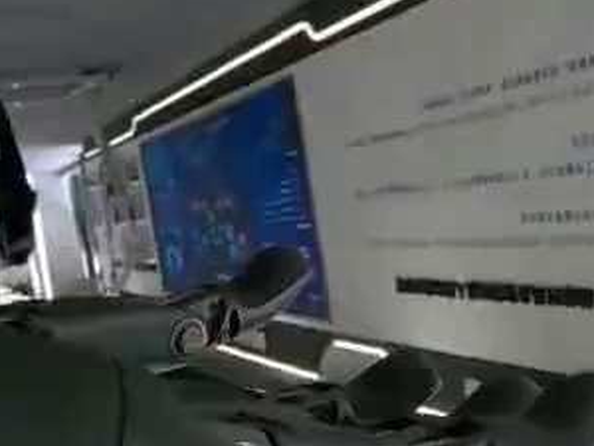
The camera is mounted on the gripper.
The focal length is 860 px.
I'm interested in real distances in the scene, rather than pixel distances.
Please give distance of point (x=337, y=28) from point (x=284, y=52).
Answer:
About 0.67 meters.
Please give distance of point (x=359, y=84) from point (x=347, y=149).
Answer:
About 0.40 meters.
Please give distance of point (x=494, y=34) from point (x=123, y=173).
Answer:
About 4.79 meters.
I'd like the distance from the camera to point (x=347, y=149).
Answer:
About 4.86 meters.
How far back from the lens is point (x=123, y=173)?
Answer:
About 7.78 meters.
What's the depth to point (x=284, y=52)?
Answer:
About 5.42 meters.
